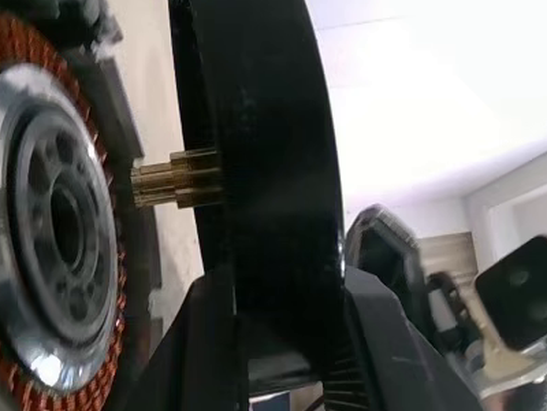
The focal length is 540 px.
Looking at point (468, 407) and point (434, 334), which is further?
point (434, 334)

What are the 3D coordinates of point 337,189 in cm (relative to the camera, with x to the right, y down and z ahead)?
(0.9, -0.2, 7.5)

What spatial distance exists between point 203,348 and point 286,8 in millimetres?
50

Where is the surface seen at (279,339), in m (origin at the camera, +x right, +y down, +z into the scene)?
(0.001, 0.020, 0.080)

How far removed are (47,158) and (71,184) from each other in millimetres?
12

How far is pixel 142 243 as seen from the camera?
0.16 m

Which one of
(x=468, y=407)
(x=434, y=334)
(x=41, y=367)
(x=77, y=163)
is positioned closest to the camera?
(x=468, y=407)

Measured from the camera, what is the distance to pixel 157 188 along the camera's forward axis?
0.10 metres

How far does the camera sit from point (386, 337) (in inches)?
2.78

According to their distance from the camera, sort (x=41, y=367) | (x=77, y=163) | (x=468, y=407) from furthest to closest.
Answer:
1. (x=77, y=163)
2. (x=41, y=367)
3. (x=468, y=407)

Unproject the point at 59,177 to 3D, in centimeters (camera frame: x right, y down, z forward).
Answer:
(-4.4, -0.6, 10.7)

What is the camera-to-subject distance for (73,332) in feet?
0.33

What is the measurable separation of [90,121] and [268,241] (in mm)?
87

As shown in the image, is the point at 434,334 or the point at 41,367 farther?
the point at 434,334

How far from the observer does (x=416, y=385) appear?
64 millimetres

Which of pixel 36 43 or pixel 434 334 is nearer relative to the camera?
pixel 36 43

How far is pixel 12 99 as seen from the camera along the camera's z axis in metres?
0.09

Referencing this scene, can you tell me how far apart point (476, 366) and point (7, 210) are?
7.66 inches

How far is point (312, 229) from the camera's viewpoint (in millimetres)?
75

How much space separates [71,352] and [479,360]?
0.572 ft

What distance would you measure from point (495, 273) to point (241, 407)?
0.663 feet

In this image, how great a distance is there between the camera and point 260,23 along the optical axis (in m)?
0.08

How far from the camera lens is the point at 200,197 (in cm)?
10.4
